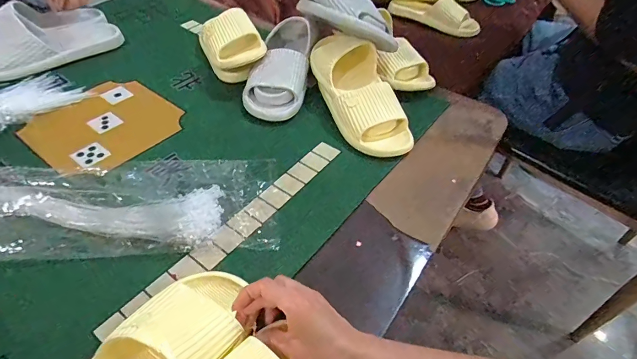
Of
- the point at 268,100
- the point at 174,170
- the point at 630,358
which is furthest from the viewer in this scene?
the point at 630,358

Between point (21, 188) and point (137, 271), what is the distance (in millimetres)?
219

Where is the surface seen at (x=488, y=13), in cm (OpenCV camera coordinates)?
(49.6, -48.5, 105.2)

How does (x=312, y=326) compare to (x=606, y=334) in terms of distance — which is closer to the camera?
(x=312, y=326)

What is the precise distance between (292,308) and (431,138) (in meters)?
0.370

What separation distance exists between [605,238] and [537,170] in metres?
0.631

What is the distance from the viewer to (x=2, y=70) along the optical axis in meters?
0.657

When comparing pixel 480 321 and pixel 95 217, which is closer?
pixel 95 217

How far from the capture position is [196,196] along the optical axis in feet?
1.539

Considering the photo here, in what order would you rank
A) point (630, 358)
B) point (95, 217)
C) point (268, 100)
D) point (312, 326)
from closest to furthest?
point (312, 326) → point (95, 217) → point (268, 100) → point (630, 358)

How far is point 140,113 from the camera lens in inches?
24.97

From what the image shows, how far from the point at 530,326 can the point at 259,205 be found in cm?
85.8

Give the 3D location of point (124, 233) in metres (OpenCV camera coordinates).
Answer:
(-0.240, 0.067, 0.446)

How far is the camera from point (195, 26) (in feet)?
2.797

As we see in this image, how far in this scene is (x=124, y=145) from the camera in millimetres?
580

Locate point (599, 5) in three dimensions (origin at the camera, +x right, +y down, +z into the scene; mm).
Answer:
(444, -275, 570)

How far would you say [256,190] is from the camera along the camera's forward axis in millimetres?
518

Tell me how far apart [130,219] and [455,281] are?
845mm

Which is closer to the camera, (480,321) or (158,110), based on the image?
(158,110)

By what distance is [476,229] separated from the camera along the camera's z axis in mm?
1088

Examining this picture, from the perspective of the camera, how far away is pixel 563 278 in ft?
3.484

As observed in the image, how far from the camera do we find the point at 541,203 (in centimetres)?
120.6

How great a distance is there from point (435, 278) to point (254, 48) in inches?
29.29
